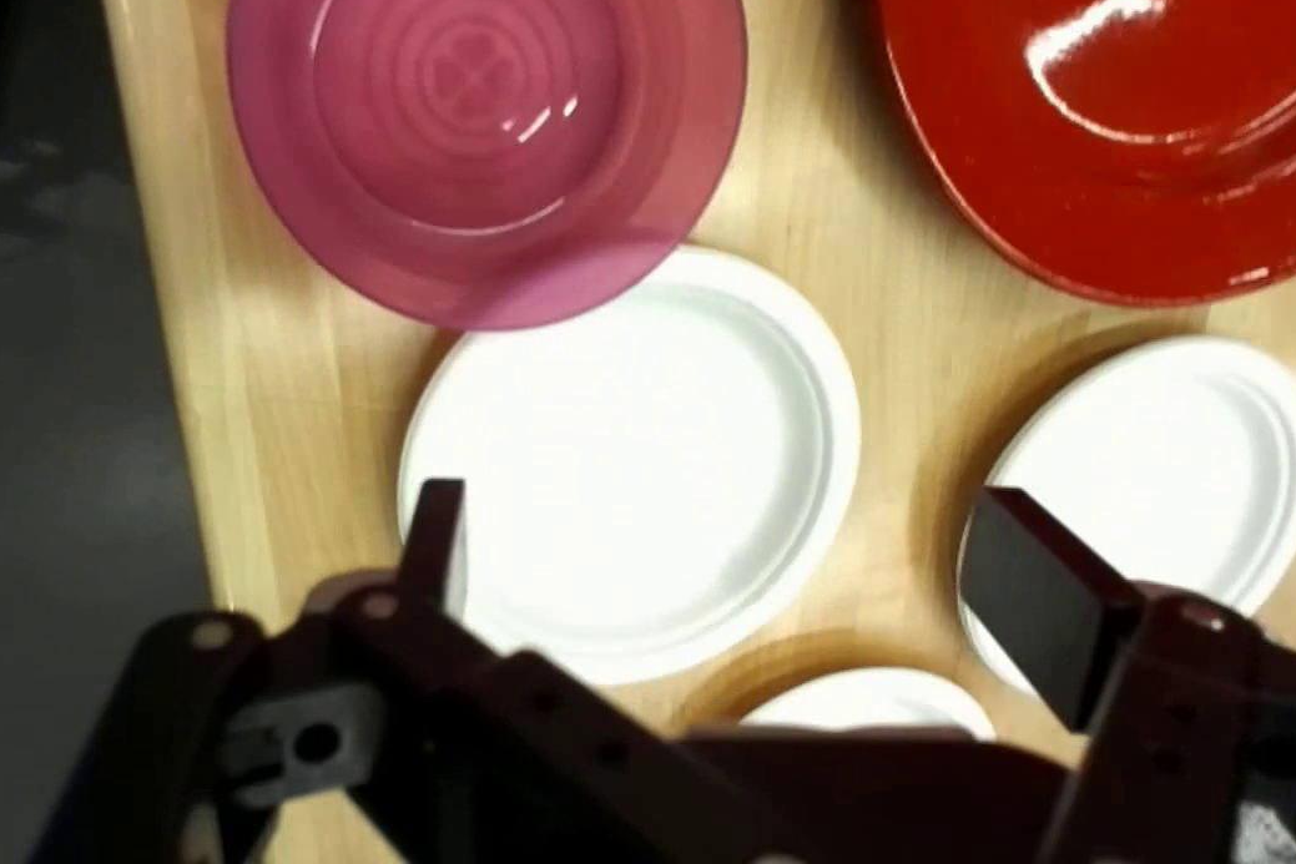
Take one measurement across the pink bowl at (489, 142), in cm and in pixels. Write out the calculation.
True size ≈ 12.1 cm
Edges: (243, 148), (731, 148)
Apparent size = 731 - 243 = 488 px
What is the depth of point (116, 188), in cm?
112.7
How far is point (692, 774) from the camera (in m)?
0.077
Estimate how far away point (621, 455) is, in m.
0.297
